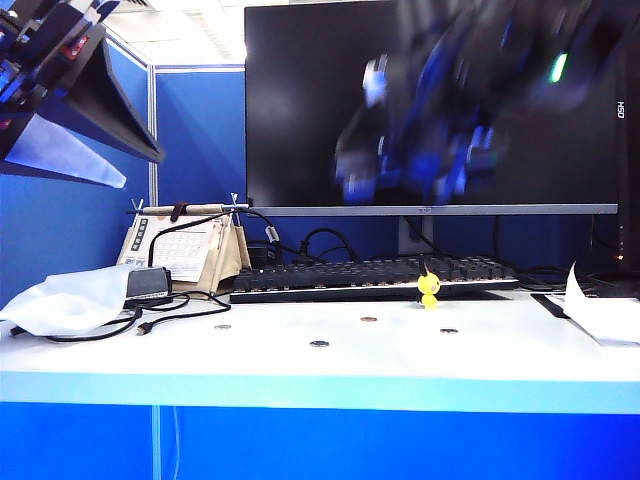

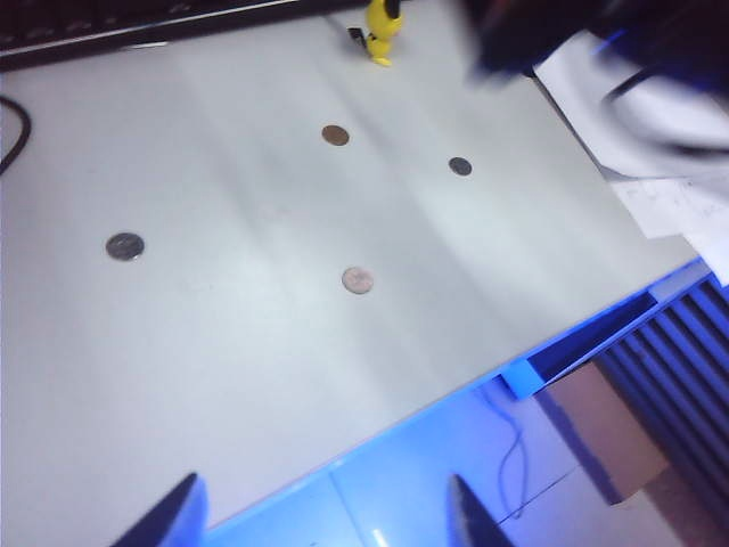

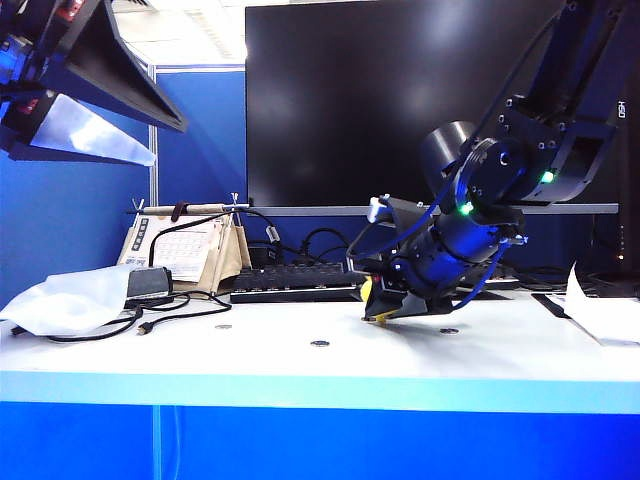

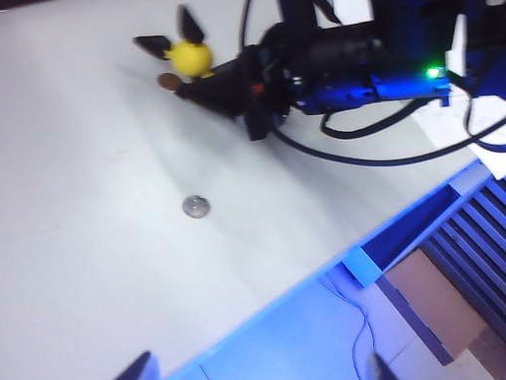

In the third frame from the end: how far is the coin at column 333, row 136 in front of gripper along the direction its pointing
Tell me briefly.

That'd be 13 in.

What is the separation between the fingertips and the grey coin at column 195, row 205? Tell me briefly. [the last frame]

About 9 in from the grey coin at column 195, row 205.

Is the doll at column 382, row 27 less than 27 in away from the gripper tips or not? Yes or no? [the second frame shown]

Yes

